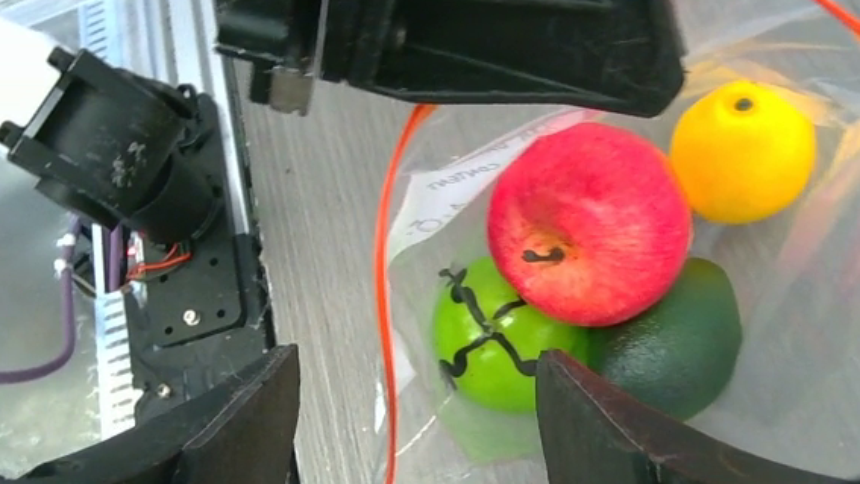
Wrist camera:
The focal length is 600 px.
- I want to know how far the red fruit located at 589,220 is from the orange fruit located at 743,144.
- ~4.6 inches.
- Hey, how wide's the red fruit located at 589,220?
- ~2.9 inches.
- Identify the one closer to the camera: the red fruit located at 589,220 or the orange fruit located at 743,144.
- The red fruit.
